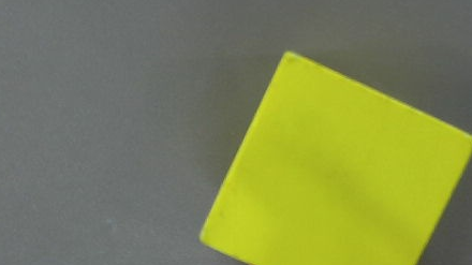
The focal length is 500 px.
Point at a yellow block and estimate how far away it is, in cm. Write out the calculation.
Position in the image: (343, 176)
Edge pixels: (242, 144), (431, 233)
Apparent size = sqrt((431 - 242)^2 + (233 - 144)^2) = 209 px
Actual size ≈ 5.0 cm
Distance = focal length * actual size / apparent size = 500 * 5.0 / 209 = 12.0 cm
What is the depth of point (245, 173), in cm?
11.8
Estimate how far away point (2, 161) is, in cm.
16.4
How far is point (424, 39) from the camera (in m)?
0.17
